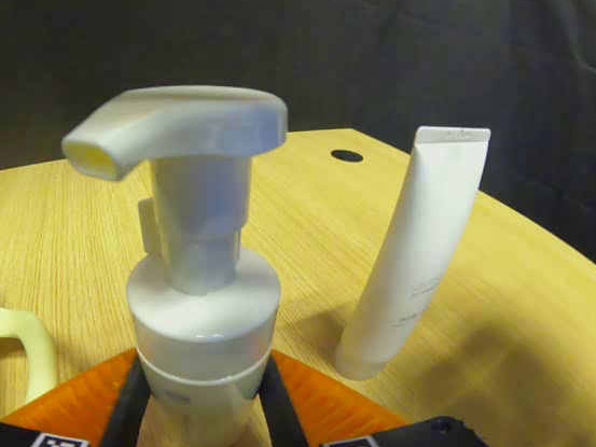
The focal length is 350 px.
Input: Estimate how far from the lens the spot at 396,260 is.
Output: 172 mm
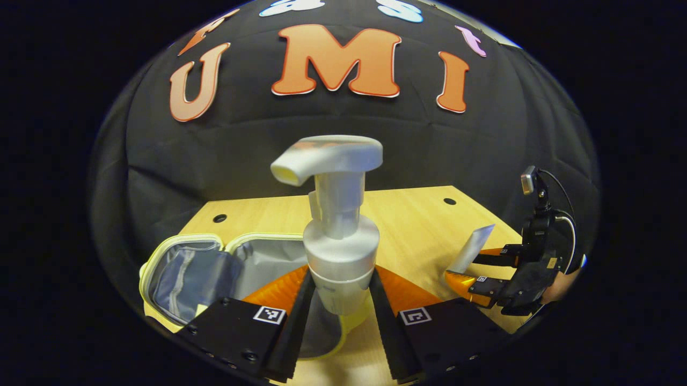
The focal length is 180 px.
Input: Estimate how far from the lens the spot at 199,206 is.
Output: 580 mm
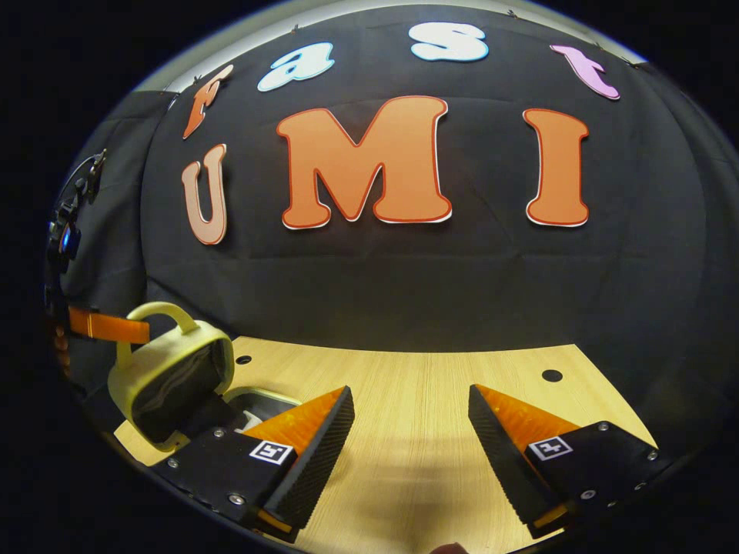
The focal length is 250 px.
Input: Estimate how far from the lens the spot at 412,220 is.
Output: 506 mm
